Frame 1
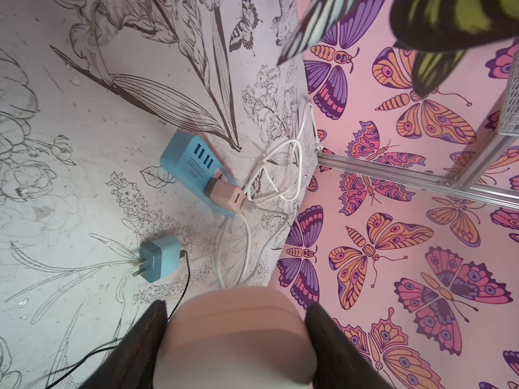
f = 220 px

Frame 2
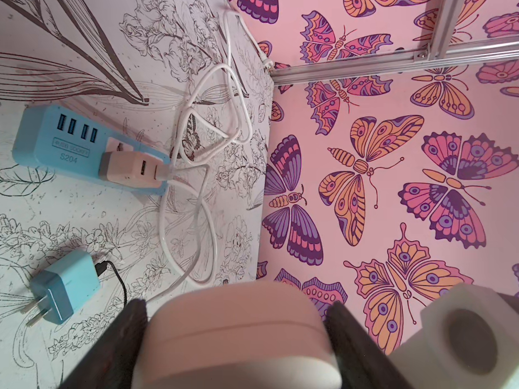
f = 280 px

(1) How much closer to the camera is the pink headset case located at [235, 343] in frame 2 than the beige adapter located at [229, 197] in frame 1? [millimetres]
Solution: 195 millimetres
